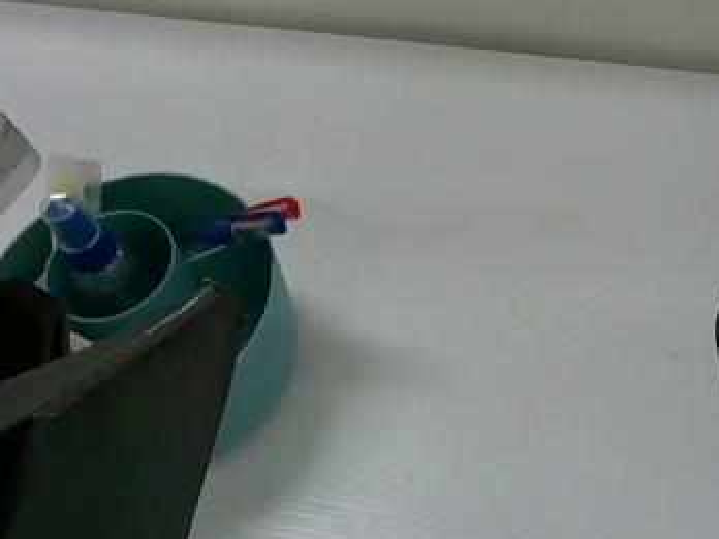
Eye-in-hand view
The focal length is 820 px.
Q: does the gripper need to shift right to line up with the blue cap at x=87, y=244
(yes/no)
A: No
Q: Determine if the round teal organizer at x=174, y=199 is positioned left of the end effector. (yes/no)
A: Yes
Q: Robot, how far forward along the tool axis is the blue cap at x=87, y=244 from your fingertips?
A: ~6 in
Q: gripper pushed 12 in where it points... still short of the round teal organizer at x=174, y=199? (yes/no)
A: No
